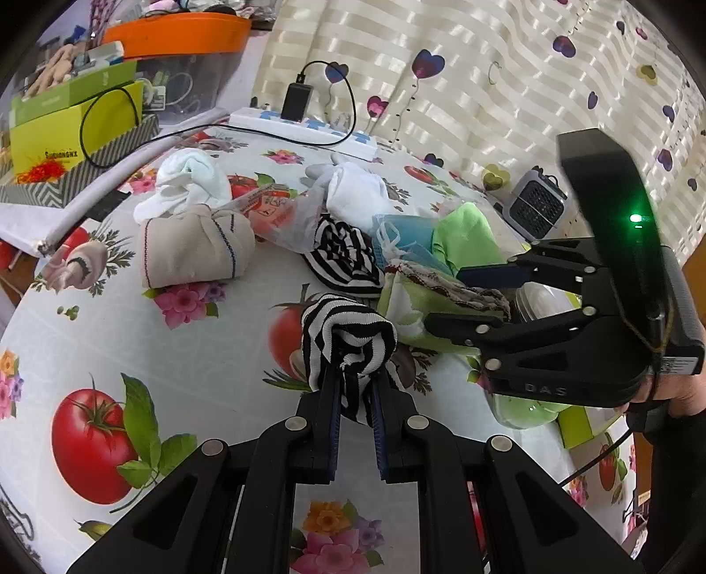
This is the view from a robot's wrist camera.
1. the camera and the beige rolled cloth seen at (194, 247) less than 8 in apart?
yes
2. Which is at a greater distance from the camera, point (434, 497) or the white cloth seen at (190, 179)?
the white cloth seen at (190, 179)
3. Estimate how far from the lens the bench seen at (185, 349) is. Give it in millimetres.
137 mm
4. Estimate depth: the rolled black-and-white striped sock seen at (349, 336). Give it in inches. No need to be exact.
4 in
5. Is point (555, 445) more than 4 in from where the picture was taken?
yes
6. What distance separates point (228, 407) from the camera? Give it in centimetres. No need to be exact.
13 cm
